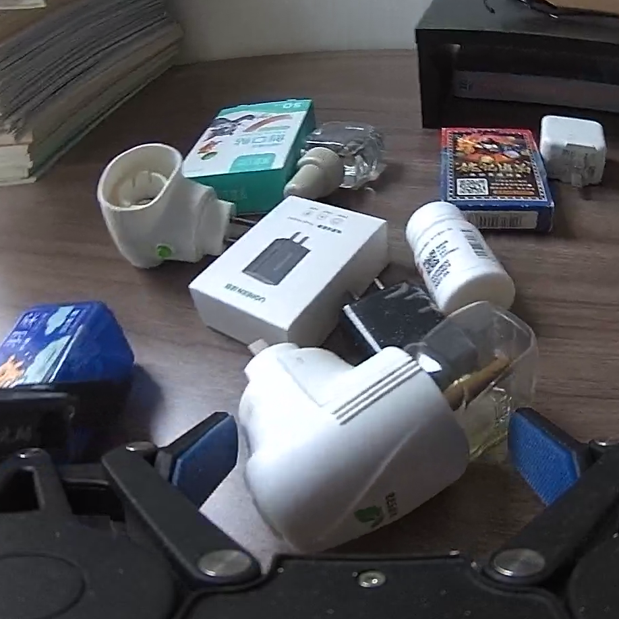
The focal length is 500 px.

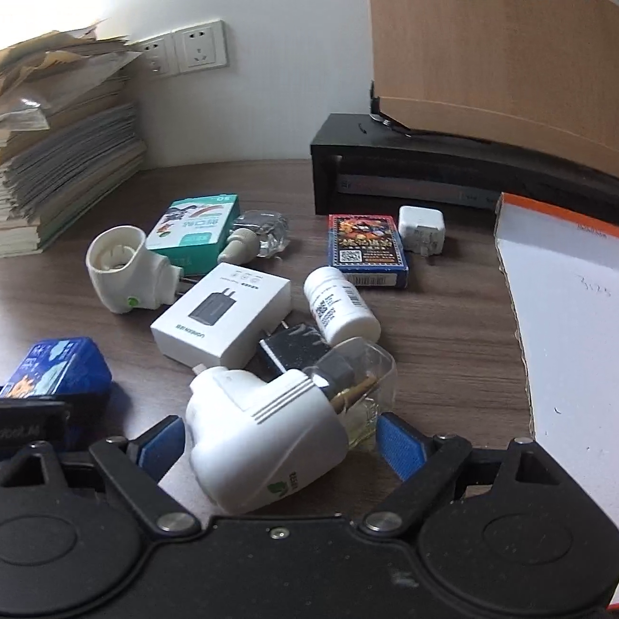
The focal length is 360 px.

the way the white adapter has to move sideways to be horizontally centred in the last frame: right.
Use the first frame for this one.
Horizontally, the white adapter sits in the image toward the left.
